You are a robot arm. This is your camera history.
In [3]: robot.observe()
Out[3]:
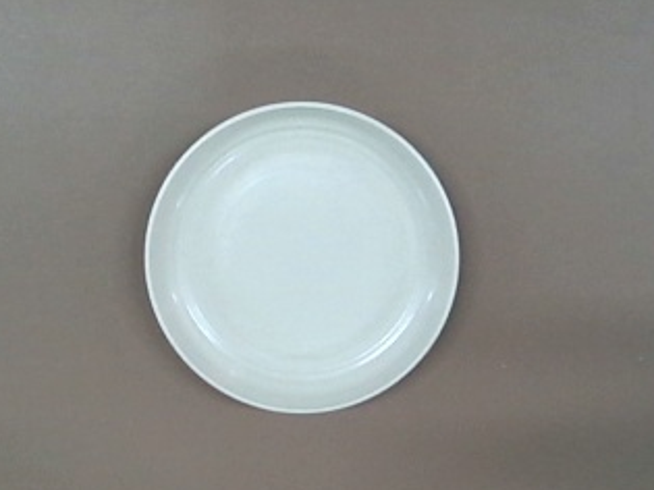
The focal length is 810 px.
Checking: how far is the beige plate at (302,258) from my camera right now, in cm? 52.9 cm
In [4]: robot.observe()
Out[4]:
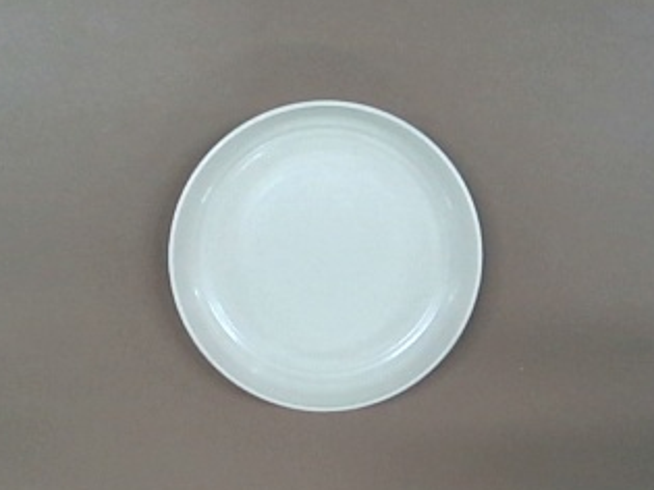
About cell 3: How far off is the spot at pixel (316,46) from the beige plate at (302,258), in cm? 13.4 cm
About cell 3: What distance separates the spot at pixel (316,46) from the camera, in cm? 51.8 cm
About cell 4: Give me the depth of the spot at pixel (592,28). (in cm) 51.9 cm
